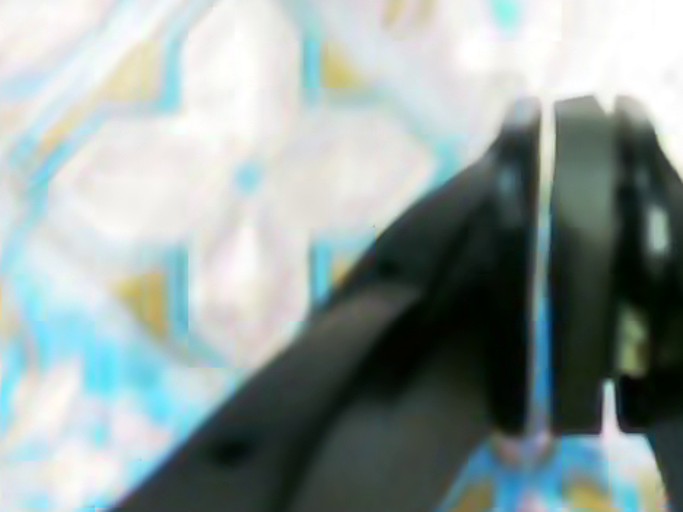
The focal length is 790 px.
[request] Tell me the distance between the camera and the point at (165,279). Answer in cm.
[reply] 20 cm
[request] Tell me the distance between the camera and the point at (299,202). Answer in cm.
[reply] 20 cm
[request] Tell me the distance between the camera and the point at (6,94). Answer in cm.
[reply] 21 cm
[request] Tell me the distance between the camera and the point at (294,6). Answer in cm.
[reply] 20 cm
[request] Tell me the distance between the camera and the point at (186,270). Answer in cm.
[reply] 20 cm
[request] Tell me the distance between the camera and the point at (568,26). Answer in cm.
[reply] 18 cm
